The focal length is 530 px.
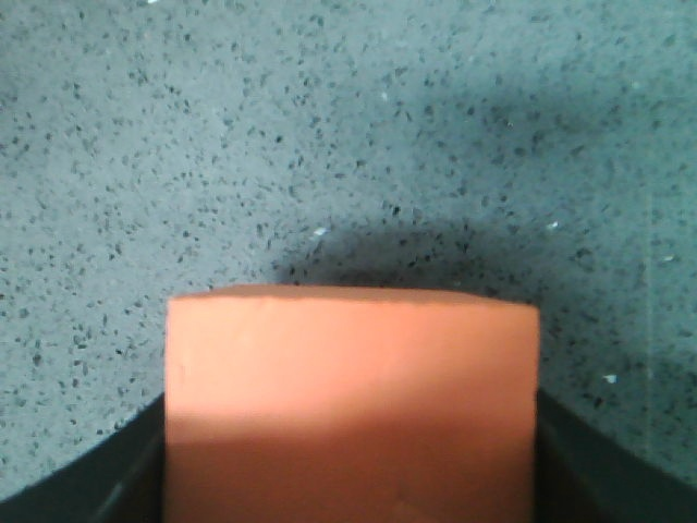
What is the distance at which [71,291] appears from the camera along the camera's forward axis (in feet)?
0.546

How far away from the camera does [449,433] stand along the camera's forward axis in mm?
82

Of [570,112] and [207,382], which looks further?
[570,112]

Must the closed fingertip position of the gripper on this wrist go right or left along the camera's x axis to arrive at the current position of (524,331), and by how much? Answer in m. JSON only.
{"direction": "right", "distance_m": 0.025}

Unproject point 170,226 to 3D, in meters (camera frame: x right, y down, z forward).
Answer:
(-0.054, -0.007, 0.167)

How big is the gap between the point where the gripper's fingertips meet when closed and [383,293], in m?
0.023

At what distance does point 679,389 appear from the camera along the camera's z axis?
14.6cm

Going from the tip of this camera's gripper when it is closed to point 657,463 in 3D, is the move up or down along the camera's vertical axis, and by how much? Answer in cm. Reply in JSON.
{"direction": "down", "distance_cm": 2.5}

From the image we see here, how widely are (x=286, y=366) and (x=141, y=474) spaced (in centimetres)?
2.5

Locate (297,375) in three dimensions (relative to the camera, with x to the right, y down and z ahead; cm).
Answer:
(-0.7, 2.0, 8.4)

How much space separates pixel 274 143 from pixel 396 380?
0.338 feet

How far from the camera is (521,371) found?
0.276ft

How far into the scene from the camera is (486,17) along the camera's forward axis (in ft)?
0.544

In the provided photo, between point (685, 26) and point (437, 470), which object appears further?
point (685, 26)

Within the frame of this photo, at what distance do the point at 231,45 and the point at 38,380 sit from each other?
11.9cm

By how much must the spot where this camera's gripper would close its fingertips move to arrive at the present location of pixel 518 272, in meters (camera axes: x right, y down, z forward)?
(0.047, -0.025, 0.038)

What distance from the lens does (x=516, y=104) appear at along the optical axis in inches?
6.34

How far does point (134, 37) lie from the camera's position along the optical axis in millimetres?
176

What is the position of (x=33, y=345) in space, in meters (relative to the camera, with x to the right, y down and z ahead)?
(-0.095, 0.030, 0.165)

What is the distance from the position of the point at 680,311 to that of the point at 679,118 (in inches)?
2.18

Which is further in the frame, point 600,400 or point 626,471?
point 600,400

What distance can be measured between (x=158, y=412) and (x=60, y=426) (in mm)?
93

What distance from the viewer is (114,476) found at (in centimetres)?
7.1

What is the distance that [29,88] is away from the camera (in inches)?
6.98
